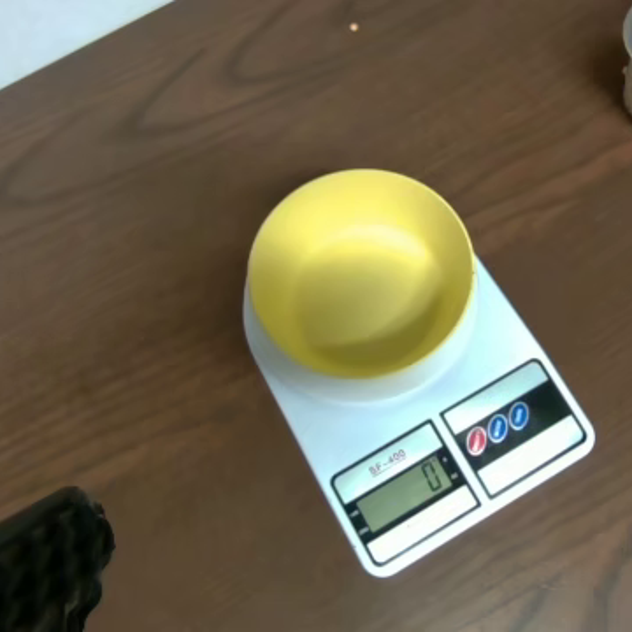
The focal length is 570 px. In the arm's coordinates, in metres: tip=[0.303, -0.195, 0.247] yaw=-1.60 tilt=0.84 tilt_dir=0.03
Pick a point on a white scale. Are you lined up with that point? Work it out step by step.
White scale: pixel (429, 448)
Where the gripper would land if lowered vertically: (395, 539)
Gap right in the picture ≈ 0.019 m
Gap up in the picture ≈ 0.049 m
Picture right, in the arm's axes = (cos(yaw), sin(yaw)) = (cos(-1.60), sin(-1.60)) = (-0.029, -1.000)
Picture up, in the arm's axes = (-sin(yaw), cos(yaw)) = (1.000, -0.029)
Move = gap right * picture right + gap up * picture up = 0.019 * (-0.029, -1.000) + 0.049 * (1.000, -0.029) = (0.048, -0.020) m
New position = tip + move = (0.303, -0.195) + (0.048, -0.020) = (0.351, -0.215) m
Distance to move = sqrt(0.048^2 + (-0.020)^2) = 0.052 m
Lined up (within 0.02 m)? 0.052 >= 0.02, so no
